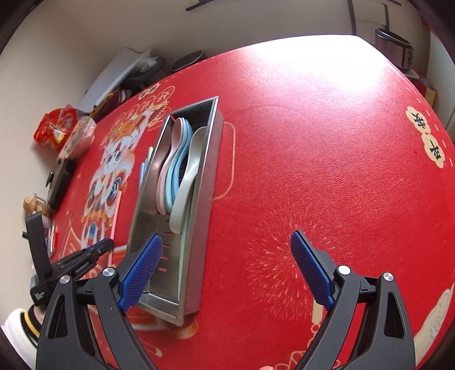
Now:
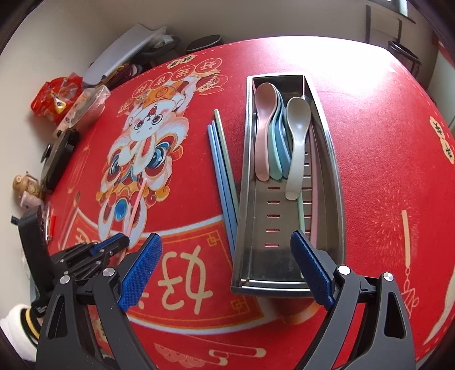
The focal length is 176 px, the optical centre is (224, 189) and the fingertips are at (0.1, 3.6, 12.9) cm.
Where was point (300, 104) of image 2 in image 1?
[201, 135]
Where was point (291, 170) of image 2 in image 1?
[174, 205]
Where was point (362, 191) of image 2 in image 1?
[254, 228]
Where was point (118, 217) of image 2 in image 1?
[91, 236]
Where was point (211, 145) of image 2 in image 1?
[139, 181]
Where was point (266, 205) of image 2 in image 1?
[163, 235]
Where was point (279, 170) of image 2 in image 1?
[168, 205]
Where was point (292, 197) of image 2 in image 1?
[175, 230]
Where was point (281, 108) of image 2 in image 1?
[187, 141]
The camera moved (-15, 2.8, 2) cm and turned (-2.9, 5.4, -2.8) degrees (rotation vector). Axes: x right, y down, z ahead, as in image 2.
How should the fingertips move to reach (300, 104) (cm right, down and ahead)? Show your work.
In image 1: (201, 135)
Lens distortion: too large to triangulate
Depth by eye ≈ 20.7 cm
Right of the camera ≈ 10.5 cm
Down from the camera ≈ -11.7 cm
From the fingertips = (right, down, depth) − fingertips = (10.5, -11.7, 20.7) − (0.1, 3.6, 12.9) = (10.4, -15.3, 7.8) cm
Between the fingers? no
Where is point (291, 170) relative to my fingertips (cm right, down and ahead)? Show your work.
In image 1: (174, 205)
Lens distortion: small
With the camera's turn undone = (174, 205) rotated by (2.9, -5.4, 2.8) degrees = (155, 193)
Shift in x = 155 − 291 = -136 px
Pixels from centre = 155 − 224 = -69 px
Depth = (focal length × move right − pixels from centre × move ahead) / shift = (176 × (-15) − (-69) × 2) / (-136) = (-2640 − (-138)) / (-136) = -2502 / (-136) = 18.4 cm
Right of the camera ≈ 7.4 cm
Down from the camera ≈ -2.1 cm
From the fingertips = (right, down, depth) − fingertips = (7.4, -2.1, 18.4) − (0.1, 3.6, 12.9) = (7.3, -5.7, 5.5) cm
Between the fingers? no
